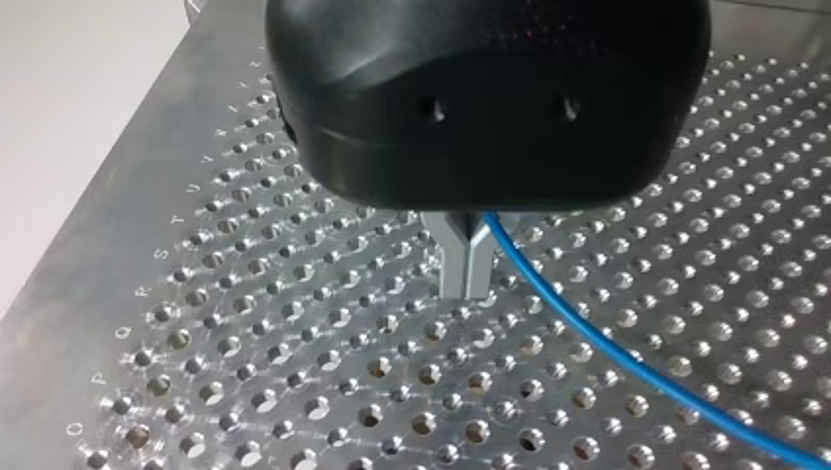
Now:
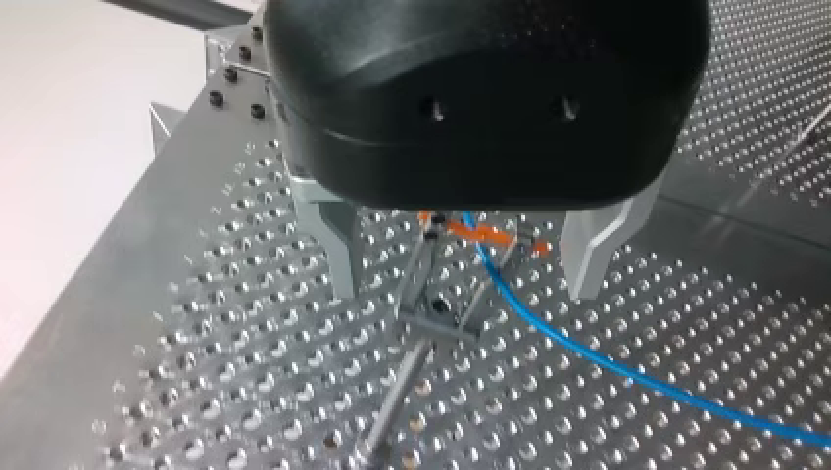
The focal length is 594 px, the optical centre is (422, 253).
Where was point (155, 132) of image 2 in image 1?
[190, 13]
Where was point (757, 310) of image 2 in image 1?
out of view
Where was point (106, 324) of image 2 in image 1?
[159, 169]
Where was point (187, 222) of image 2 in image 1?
[227, 76]
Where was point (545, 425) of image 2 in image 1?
[637, 223]
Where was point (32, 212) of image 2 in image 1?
[81, 96]
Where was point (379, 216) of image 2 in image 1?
hidden
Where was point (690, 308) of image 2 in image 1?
[794, 100]
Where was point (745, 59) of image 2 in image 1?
out of view
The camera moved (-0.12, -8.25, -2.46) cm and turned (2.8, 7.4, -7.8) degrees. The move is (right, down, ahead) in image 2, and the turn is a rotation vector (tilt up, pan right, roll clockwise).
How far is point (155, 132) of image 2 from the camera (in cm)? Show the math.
In image 1: (190, 13)
Lens distortion: small
Without the rotation = (190, 13) rotated by (-2.8, -7.4, 7.8) degrees = (138, -2)
Disparity in y = -2 − 132 = -134 px
Pixels from centre = -2 − 253 = -255 px
Depth = (focal length × move down − pixels from centre × move ahead) ÷ disparity = (594 × (-8.25) − (-255) × (-2.46)) ÷ (-134) = (-4900.5 − 627.3) ÷ (-134) = -5527.8 ÷ (-134) = 41.3 cm
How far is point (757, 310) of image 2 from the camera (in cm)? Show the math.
In image 1: out of view, so can't triangulate
Depth by eye ≈ 42.5 cm
